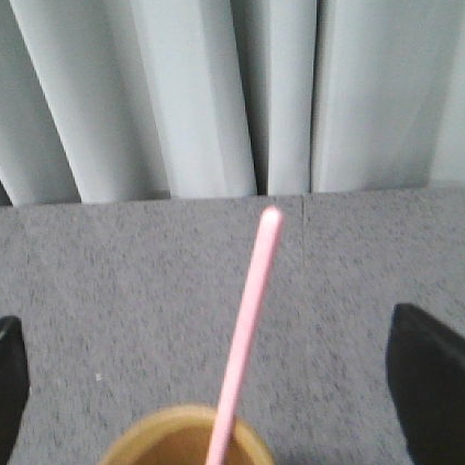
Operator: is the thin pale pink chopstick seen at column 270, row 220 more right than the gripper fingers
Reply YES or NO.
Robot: YES.
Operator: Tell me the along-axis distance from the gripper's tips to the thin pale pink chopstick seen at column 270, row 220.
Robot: 82 mm.
